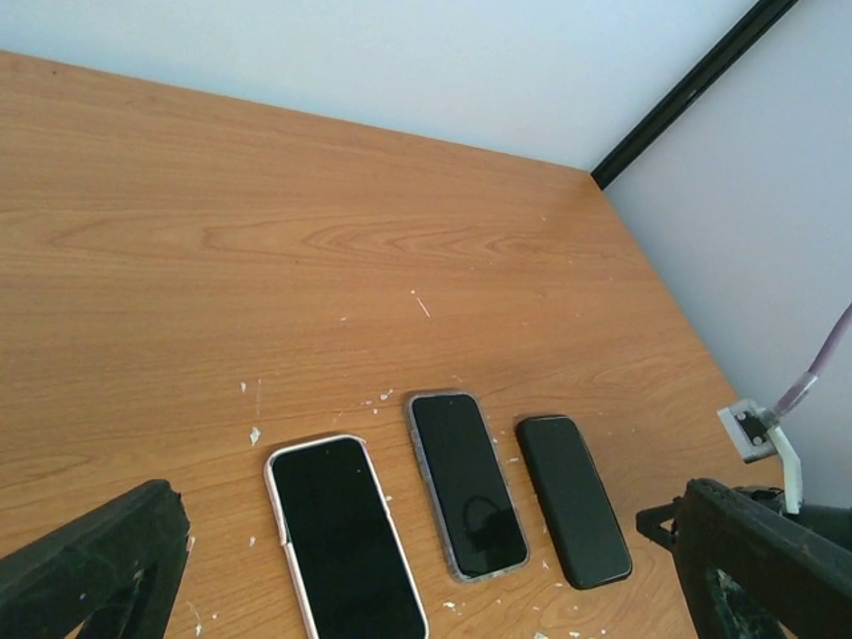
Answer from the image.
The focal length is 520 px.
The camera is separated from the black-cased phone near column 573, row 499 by 467 millimeters.
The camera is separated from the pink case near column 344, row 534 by 353 millimeters.
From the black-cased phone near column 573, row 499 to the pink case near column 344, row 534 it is 221 millimeters.
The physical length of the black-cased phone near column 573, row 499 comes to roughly 151 millimeters.
